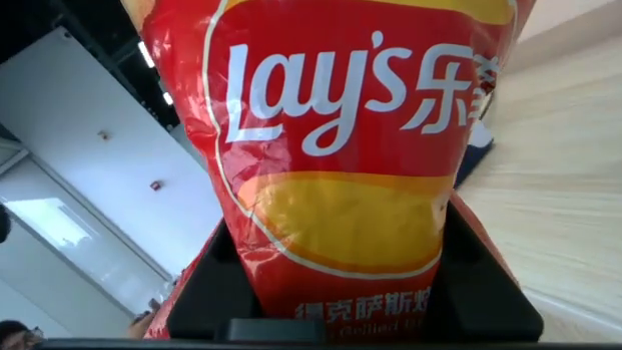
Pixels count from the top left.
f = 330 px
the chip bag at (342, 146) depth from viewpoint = 6 cm.
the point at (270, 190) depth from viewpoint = 7 cm.
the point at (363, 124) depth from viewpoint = 6 cm.
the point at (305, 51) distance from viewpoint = 6 cm.
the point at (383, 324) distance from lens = 8 cm.
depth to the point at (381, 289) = 7 cm.
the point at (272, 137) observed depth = 6 cm.
